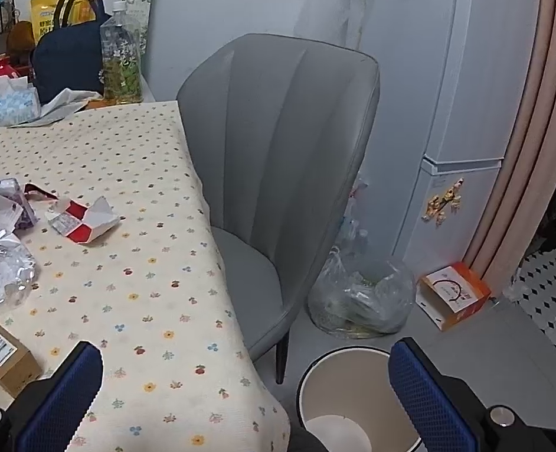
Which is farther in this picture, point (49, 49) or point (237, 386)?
point (49, 49)

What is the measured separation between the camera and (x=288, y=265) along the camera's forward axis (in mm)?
705

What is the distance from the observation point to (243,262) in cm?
77.9

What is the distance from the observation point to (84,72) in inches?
26.94

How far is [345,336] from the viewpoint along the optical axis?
3.848 ft

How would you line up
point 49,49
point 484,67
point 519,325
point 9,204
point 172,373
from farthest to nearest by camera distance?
point 519,325 > point 484,67 > point 49,49 > point 9,204 > point 172,373

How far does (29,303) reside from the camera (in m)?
0.250

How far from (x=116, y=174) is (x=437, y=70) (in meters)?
0.895

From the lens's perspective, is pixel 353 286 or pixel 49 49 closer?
pixel 49 49

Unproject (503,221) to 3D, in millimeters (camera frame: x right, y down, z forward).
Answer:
(883, -25, 1221)

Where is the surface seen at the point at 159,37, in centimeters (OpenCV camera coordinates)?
(-36.6, -60.8, 100.5)

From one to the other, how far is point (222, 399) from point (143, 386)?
5.4 centimetres

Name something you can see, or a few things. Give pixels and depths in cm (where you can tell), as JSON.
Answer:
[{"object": "white waste bin", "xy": [355, 417], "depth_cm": 72.2}, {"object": "fridge", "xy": [450, 57], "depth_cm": 84.6}, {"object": "grey chair", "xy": [285, 182], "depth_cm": 72.3}, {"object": "orange box", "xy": [453, 297], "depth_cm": 123.1}, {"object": "clear bag", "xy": [362, 299]}]

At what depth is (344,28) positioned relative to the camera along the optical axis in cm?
117.8

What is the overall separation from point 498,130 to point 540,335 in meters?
0.897

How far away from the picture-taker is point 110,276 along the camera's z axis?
0.292 meters

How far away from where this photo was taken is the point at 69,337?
0.233 meters

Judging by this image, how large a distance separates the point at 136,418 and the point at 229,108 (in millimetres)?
692
